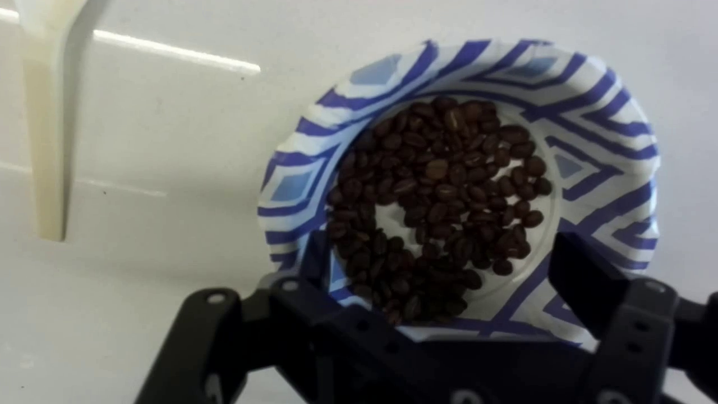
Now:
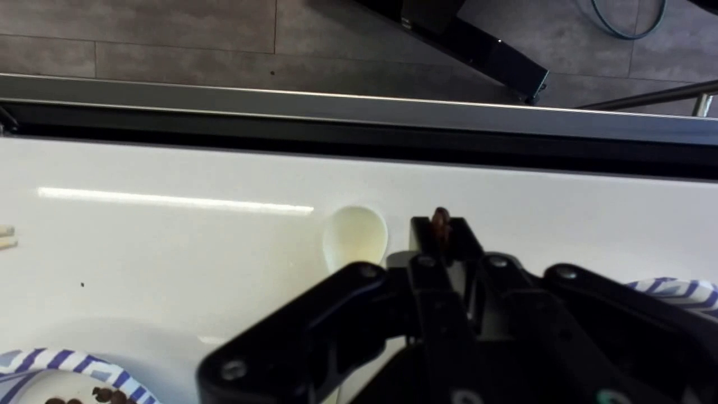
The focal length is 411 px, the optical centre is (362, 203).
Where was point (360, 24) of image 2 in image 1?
out of view
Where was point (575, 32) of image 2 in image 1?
out of view
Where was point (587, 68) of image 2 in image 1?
out of view
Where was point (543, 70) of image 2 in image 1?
out of view
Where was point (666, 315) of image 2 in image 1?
on the gripper
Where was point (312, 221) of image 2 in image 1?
out of view
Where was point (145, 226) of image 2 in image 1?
out of view
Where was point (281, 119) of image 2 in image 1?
out of view
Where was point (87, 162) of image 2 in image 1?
out of view
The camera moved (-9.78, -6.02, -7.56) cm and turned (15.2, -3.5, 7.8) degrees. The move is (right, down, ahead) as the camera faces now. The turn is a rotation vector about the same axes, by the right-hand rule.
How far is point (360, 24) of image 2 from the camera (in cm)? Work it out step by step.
Same point in image 1: out of view, so can't triangulate
Depth ≈ 105.3 cm
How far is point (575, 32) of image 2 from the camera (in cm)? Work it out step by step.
Same point in image 1: out of view, so can't triangulate
Depth ≈ 103.7 cm
